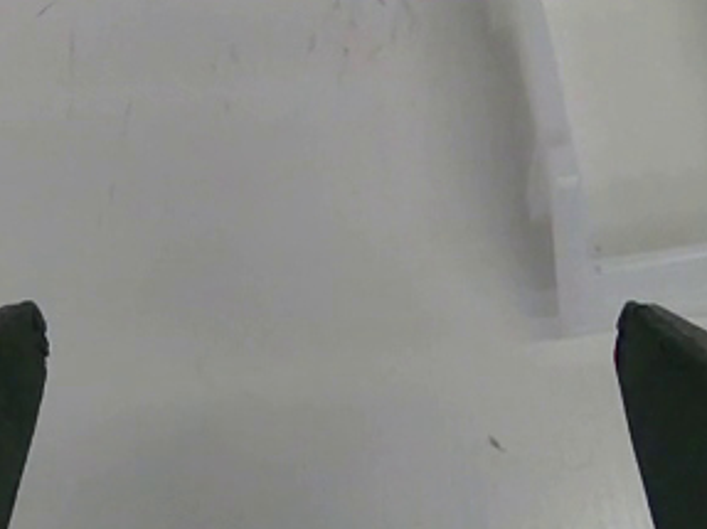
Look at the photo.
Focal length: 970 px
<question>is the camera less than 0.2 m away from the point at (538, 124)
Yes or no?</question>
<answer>No.</answer>
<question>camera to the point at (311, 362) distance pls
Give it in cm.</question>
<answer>Approx. 39.4 cm.</answer>
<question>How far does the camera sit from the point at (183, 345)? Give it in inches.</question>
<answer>Approx. 15.9 in.</answer>
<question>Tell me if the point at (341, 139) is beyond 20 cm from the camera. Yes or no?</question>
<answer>Yes.</answer>
